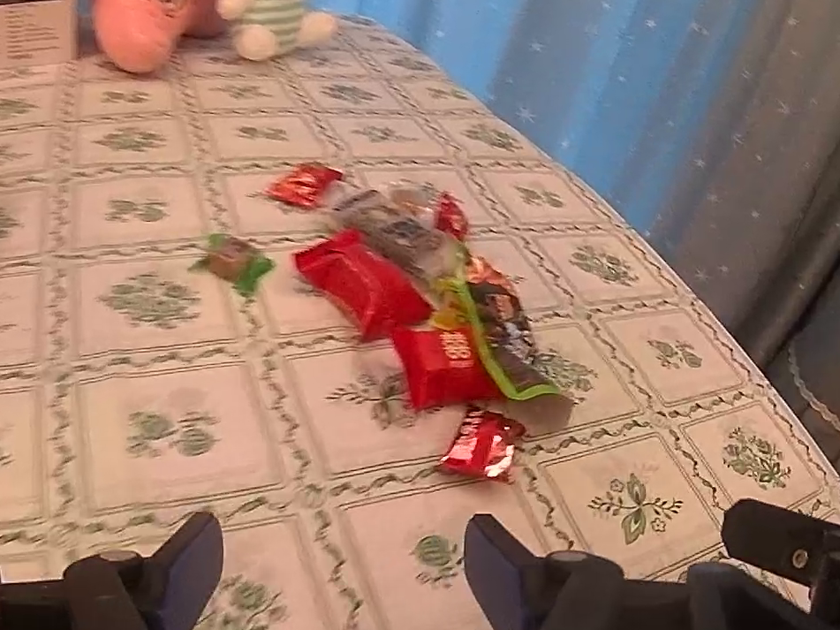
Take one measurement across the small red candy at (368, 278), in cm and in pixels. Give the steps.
True size ~ 3.5 cm
Endpoints: (339, 307), (388, 260)
Size in the image = sqrt((388 - 339)**2 + (307 - 260)**2) = 68 px
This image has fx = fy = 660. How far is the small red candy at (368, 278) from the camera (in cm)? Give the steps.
Depth = focal length * true size / size in the image = 660 * 3.5 / 68 = 34.0 cm
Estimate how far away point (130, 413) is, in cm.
28.1
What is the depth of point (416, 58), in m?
0.668
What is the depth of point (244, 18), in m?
0.552
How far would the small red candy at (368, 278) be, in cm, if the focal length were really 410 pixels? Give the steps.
Depth = focal length * true size / size in the image = 410 * 3.5 / 68 = 21.1 cm
